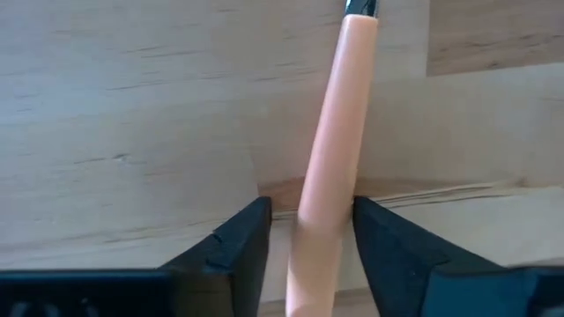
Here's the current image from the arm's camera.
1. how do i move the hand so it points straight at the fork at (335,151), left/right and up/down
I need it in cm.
0.4 to the right, 2.7 up
